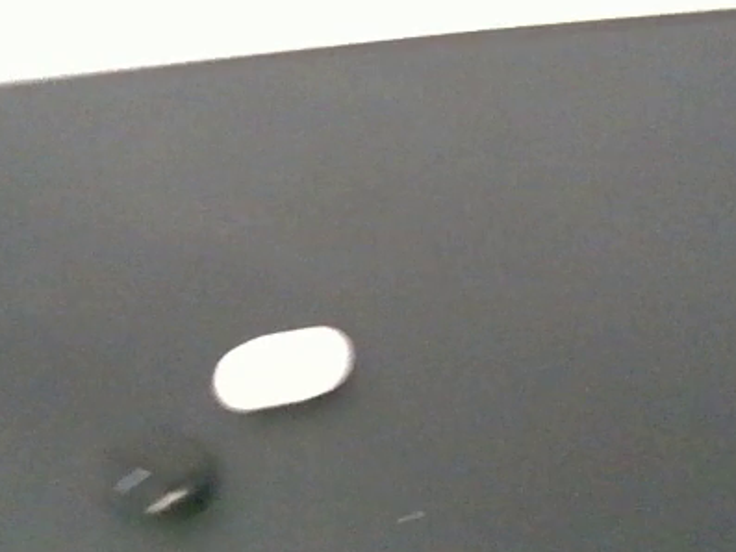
- depth of the point at (x=304, y=454) (centimeters): 42
- the point at (x=403, y=462) ↔ the point at (x=321, y=258) distance (centimeters): 16
- the point at (x=403, y=462) depth from viewpoint (centimeters): 41
